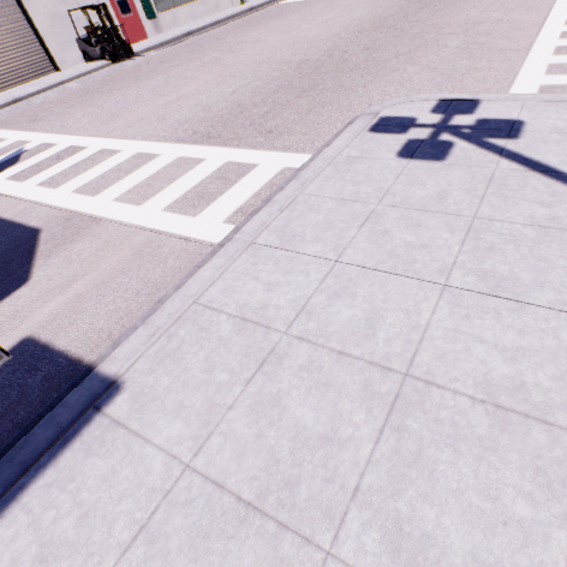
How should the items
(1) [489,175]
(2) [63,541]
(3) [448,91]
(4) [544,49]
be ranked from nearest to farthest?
(2) [63,541] → (1) [489,175] → (3) [448,91] → (4) [544,49]

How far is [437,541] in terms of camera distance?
2.29m

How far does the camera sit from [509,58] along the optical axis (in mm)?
8995

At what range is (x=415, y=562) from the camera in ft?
7.38

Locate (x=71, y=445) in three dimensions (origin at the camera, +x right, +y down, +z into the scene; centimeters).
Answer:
(-179, 138, 350)

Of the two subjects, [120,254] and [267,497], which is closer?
[267,497]

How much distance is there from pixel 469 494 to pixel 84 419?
3236 millimetres

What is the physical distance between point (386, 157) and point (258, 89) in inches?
272

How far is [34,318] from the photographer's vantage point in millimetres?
5454

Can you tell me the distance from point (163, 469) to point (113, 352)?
153 cm

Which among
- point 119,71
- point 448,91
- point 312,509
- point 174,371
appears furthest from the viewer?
point 119,71

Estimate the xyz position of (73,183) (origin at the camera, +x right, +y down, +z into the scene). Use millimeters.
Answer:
(-4489, -2179, 8811)

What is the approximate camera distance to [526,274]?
3.60 meters

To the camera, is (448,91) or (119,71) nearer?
(448,91)

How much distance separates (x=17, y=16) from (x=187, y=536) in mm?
23015

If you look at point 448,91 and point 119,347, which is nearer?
point 119,347

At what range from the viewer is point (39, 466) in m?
3.42

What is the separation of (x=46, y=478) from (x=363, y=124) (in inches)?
271

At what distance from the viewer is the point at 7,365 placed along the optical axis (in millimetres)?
4876

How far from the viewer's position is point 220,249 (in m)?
5.54

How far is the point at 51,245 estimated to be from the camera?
6.91 meters

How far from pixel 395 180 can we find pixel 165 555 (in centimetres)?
495

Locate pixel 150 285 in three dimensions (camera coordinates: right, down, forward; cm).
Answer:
(-177, 2, 541)
